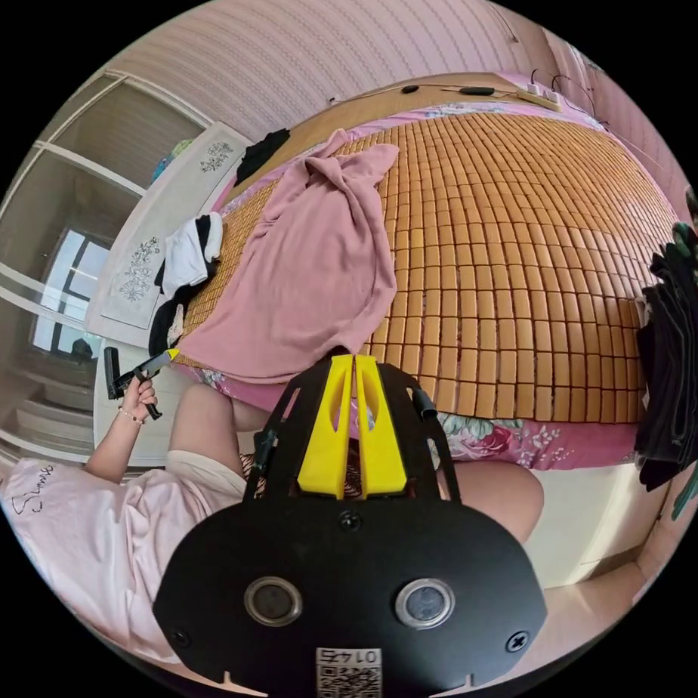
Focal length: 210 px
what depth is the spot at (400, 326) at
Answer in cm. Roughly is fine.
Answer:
30
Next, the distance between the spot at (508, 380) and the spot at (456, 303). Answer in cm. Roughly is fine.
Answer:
12
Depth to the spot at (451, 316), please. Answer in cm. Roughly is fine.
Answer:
27
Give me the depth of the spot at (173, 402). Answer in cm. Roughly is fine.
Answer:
127
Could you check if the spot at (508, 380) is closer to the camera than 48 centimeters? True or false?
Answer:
True.
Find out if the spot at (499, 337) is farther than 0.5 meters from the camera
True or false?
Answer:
False.
